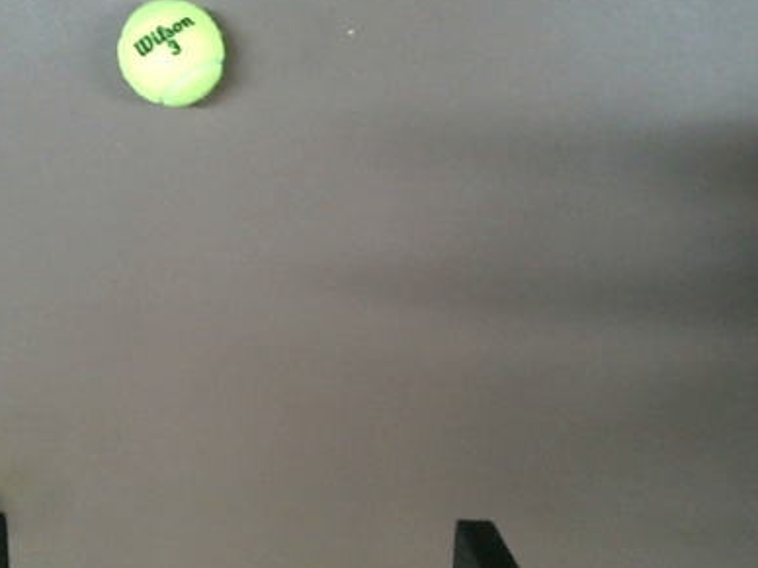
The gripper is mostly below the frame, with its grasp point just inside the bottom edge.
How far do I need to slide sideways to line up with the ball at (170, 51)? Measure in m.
0.059 left

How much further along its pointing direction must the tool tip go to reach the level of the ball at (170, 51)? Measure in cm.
33.3

